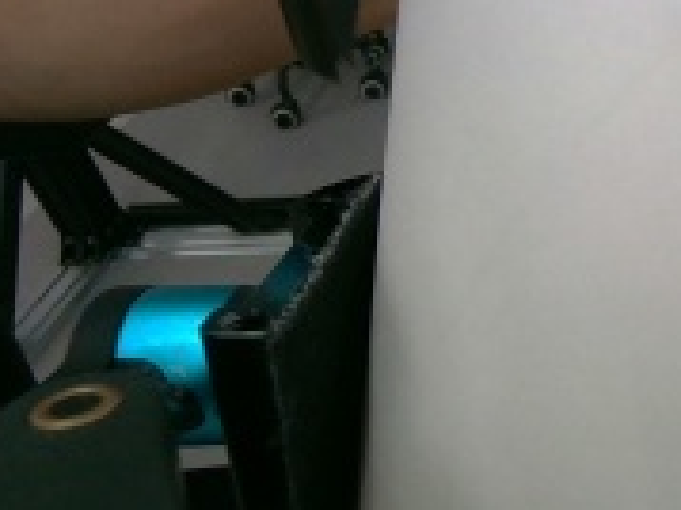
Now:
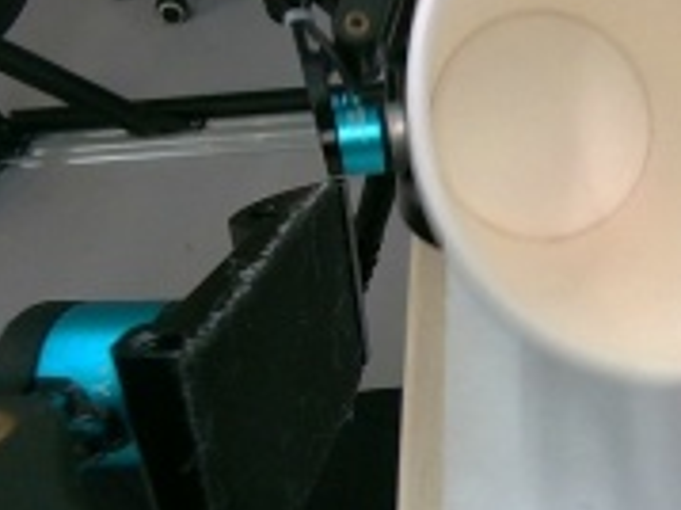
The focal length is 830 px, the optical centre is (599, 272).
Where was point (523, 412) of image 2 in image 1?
out of view
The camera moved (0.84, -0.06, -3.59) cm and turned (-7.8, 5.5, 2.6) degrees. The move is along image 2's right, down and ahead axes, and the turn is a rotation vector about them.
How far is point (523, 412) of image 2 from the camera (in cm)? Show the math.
Match in image 1: out of view, so can't triangulate
Depth by eye ≈ 28.6 cm
